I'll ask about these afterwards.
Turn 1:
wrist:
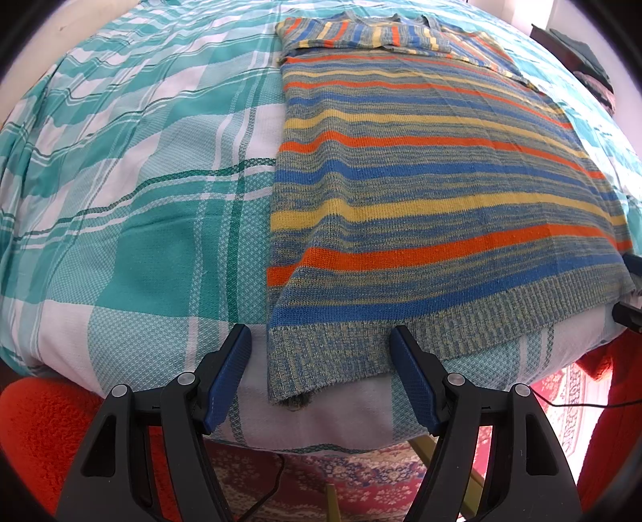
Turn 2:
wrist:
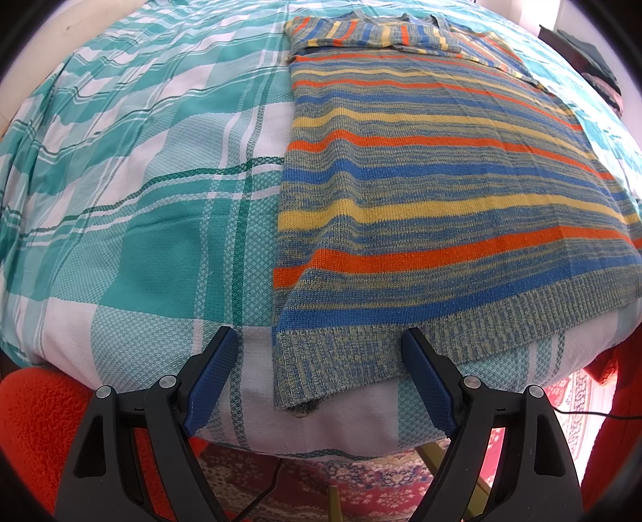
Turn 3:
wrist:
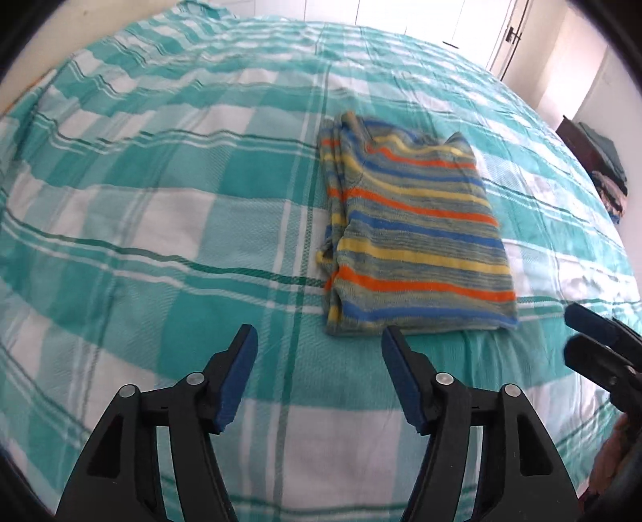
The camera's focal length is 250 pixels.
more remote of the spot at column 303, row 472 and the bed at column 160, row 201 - The bed at column 160, row 201
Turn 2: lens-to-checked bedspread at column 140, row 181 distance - 142 mm
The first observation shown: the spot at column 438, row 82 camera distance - 153 mm
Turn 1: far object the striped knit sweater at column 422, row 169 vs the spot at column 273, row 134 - The spot at column 273, row 134
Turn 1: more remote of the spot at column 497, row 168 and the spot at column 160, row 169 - The spot at column 160, row 169
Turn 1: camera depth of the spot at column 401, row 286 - 102 mm
